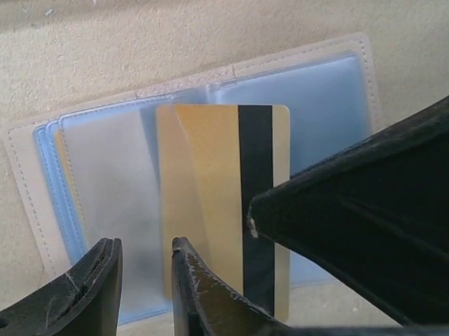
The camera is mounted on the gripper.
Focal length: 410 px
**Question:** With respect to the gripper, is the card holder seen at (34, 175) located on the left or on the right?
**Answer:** left

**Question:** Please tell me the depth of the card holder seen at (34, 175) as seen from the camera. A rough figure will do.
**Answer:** 18 cm

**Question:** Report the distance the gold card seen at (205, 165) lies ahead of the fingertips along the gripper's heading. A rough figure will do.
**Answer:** 4 cm

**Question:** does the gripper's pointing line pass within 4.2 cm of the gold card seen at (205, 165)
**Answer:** yep

